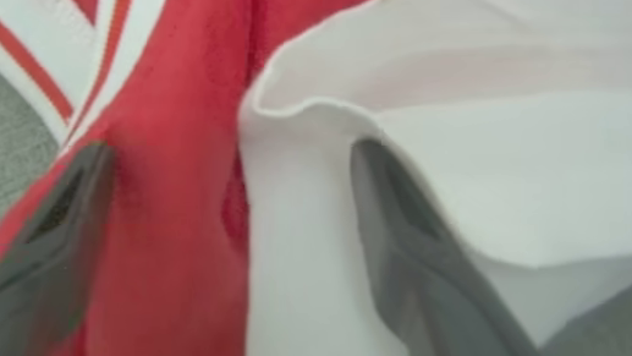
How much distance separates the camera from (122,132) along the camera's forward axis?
0.342ft

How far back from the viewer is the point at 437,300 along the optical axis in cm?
7.8

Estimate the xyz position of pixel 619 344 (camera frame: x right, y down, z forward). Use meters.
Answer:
(0.062, 0.034, 0.134)

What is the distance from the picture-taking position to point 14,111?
126 mm

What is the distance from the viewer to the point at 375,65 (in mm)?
122

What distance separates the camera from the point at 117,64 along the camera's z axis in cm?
10.9

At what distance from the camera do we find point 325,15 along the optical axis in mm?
123

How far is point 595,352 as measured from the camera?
13.2 centimetres

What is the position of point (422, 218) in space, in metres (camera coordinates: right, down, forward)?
(0.015, 0.006, 0.091)

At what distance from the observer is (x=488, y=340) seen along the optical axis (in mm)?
73

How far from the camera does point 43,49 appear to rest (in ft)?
0.381

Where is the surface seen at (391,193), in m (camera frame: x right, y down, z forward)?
(0.011, 0.002, 0.095)
